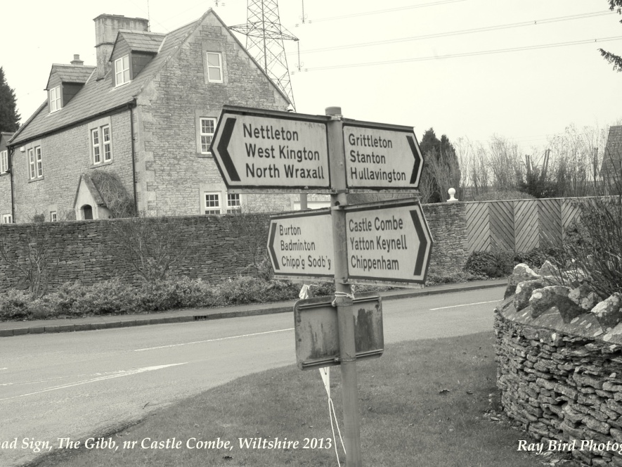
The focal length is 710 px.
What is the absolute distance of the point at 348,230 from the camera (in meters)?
3.62

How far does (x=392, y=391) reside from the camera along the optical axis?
7549 mm

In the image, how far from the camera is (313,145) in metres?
3.57

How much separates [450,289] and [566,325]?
16698 millimetres

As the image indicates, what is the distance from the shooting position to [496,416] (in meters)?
6.65

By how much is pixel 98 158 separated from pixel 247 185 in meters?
30.5

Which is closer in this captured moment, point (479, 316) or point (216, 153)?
point (216, 153)

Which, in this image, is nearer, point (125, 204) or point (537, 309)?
point (537, 309)

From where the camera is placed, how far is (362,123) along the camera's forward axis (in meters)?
3.68

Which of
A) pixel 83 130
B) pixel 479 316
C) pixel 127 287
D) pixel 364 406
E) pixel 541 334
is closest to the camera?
pixel 541 334

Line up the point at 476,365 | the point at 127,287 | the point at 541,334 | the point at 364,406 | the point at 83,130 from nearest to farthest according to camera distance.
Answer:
the point at 541,334, the point at 364,406, the point at 476,365, the point at 127,287, the point at 83,130

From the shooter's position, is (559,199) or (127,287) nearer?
(127,287)

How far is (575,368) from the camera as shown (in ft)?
17.6

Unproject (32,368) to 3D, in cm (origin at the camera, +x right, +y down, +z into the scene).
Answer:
(-436, 212, 1115)

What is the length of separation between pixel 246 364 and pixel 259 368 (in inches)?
17.7

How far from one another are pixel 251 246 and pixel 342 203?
761 inches

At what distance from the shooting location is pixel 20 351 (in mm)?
13331

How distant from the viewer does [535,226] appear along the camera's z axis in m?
25.8

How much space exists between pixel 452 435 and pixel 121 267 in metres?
17.3

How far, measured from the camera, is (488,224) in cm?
2535

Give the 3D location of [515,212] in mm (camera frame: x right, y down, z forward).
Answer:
(7479, -759, 25642)

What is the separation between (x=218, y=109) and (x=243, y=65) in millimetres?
2380

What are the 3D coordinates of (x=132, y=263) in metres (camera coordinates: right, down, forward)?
(-5.39, 0.90, 21.42)
